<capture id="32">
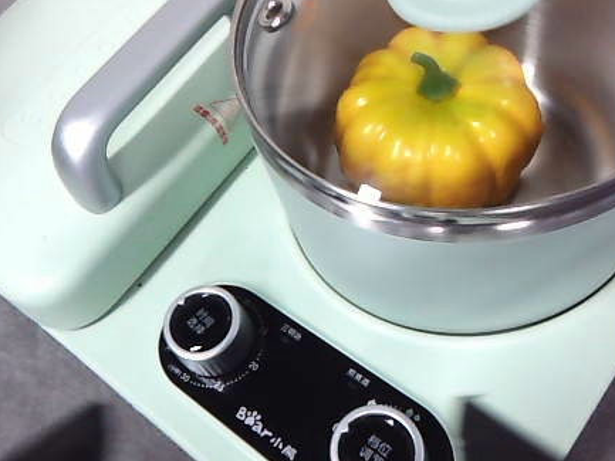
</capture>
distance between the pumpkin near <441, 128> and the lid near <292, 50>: 6.5 cm
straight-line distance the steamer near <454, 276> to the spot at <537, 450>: 7.5 cm
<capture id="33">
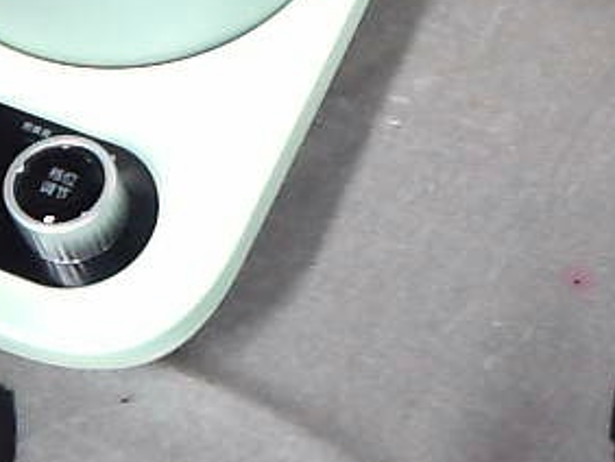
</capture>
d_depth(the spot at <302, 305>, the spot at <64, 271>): 5.9 cm
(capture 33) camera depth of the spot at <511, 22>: 40.2 cm
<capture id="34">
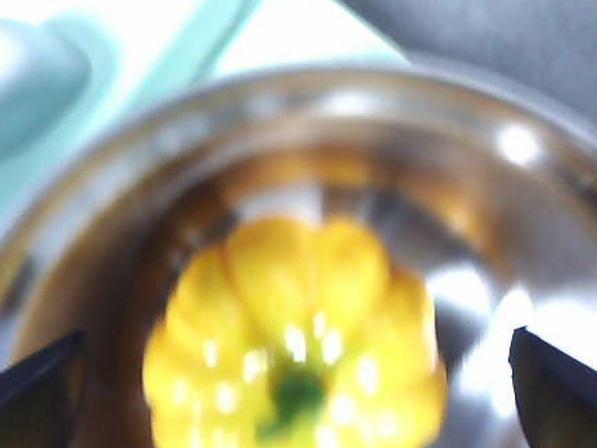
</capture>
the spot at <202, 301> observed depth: 14.9 cm
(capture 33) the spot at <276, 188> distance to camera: 32.2 cm
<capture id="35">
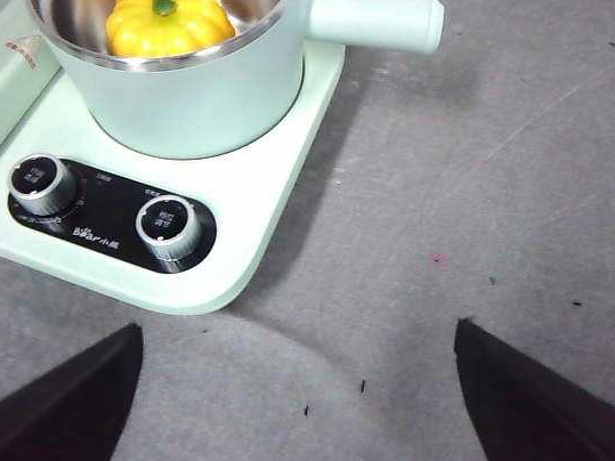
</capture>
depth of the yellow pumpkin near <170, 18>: 31.6 cm
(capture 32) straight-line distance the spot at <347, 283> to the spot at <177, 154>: 9.7 cm
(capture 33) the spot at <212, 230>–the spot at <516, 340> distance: 11.7 cm
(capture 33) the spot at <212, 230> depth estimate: 30.1 cm
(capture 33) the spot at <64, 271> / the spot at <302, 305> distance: 9.2 cm
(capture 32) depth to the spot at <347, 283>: 25.4 cm
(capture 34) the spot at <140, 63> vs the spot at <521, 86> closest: the spot at <140, 63>
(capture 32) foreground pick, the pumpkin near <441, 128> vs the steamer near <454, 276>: the steamer
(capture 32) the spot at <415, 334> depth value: 25.8 cm
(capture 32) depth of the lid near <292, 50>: 25.4 cm
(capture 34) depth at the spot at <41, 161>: 16.4 cm
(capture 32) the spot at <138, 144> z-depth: 28.2 cm
